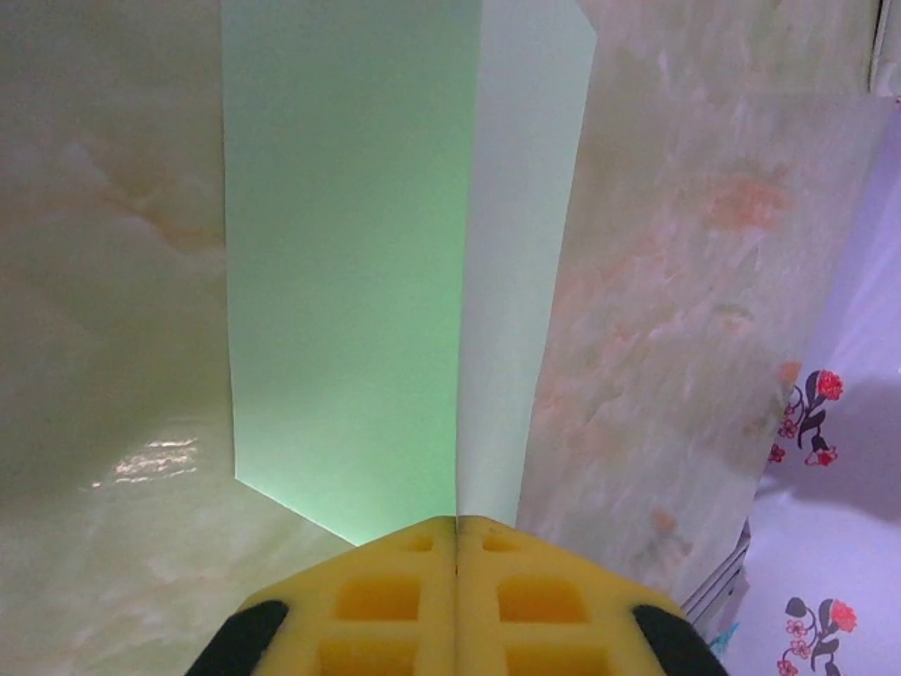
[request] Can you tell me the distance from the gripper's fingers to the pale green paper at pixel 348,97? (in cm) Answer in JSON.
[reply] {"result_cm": 7.3}
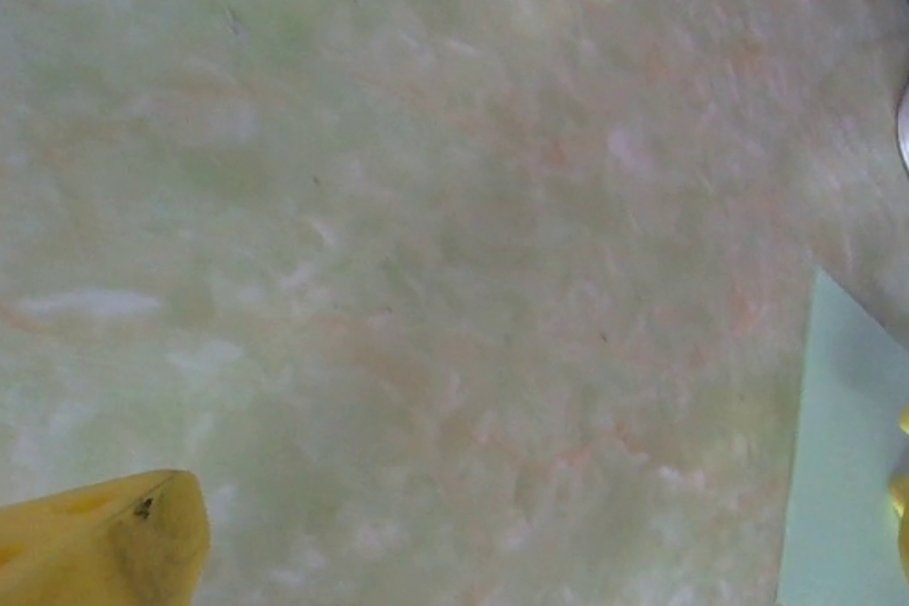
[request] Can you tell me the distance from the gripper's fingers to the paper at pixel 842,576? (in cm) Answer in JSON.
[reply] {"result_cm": 39.0}
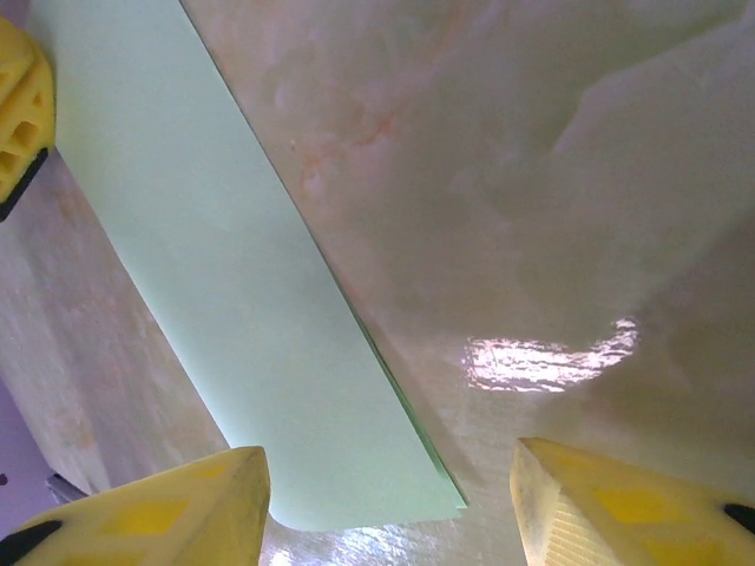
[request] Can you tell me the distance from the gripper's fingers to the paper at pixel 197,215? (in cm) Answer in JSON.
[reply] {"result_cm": 9.6}
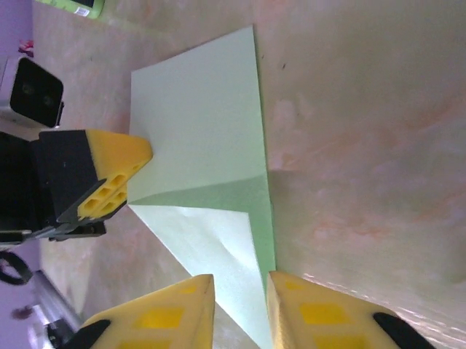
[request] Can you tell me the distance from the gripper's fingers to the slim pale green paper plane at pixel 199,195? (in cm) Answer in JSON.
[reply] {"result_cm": 9.7}
